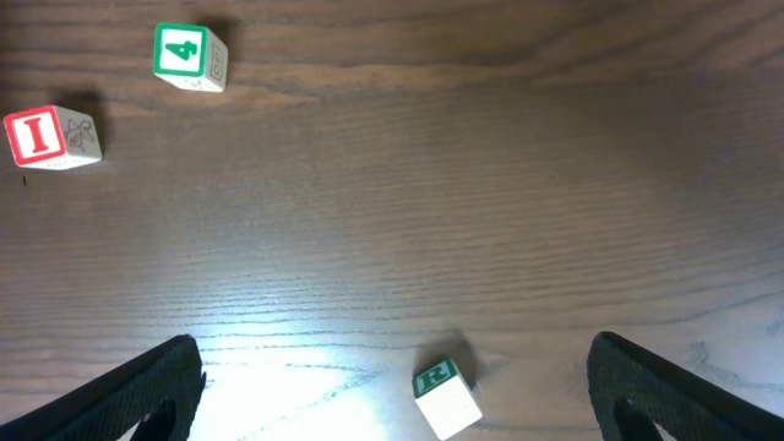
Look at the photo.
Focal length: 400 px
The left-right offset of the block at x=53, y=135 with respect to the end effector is 0.19 m left.
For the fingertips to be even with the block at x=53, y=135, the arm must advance 0.15 m.
